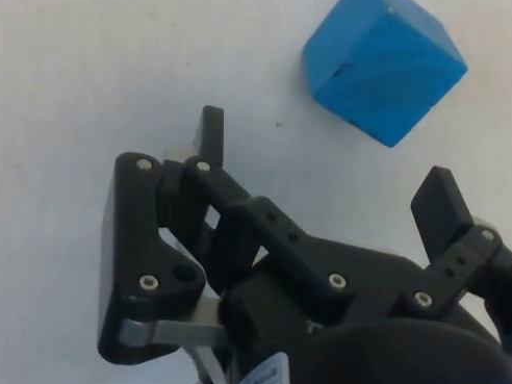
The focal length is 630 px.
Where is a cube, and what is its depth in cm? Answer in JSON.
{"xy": [382, 60], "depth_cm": 26.6}
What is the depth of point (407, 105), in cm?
28.0
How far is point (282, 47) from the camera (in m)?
0.316
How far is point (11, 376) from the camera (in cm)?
49.3
